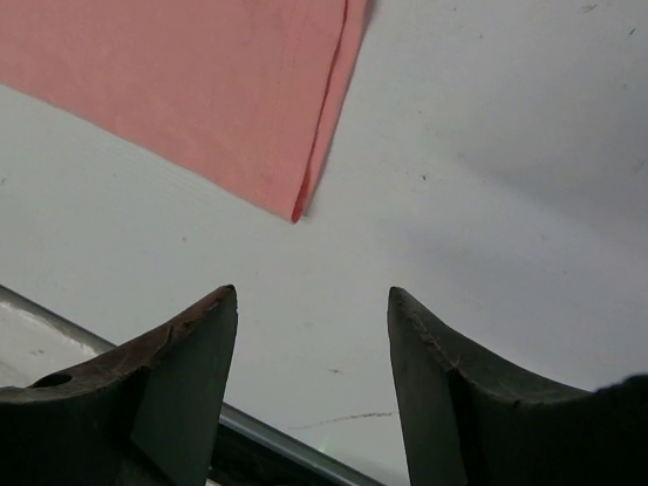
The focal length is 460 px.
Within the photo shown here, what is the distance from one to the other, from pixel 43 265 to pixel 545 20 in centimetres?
37.7

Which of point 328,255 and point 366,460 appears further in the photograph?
point 366,460

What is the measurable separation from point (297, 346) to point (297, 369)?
23mm

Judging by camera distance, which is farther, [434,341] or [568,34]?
[568,34]

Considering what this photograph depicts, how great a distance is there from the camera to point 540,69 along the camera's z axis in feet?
0.659

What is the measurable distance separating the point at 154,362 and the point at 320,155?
181mm

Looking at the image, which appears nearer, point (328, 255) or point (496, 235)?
point (496, 235)

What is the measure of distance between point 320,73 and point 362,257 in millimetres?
107

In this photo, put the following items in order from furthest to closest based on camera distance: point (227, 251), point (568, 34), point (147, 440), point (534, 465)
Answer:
point (227, 251) > point (568, 34) > point (147, 440) > point (534, 465)

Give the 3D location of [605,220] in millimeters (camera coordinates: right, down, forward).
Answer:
(138, -11, 224)

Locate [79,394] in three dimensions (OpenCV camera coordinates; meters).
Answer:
(-0.034, 0.021, 0.063)

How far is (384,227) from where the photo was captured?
0.261 metres

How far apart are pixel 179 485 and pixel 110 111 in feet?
0.798

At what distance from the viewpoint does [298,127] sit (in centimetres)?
24.4

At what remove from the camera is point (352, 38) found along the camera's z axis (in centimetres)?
21.6

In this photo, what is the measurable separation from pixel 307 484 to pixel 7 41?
38.0 cm

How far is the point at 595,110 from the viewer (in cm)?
20.2

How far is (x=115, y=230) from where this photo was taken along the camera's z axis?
32.3 centimetres

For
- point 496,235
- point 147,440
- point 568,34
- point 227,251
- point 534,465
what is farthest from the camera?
point 227,251

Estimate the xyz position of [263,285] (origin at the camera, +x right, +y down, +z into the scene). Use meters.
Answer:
(-0.041, 0.028, 0.308)

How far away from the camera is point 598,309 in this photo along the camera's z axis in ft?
0.811

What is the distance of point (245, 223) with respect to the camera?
0.287 m

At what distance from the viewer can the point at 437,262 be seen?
0.860 feet
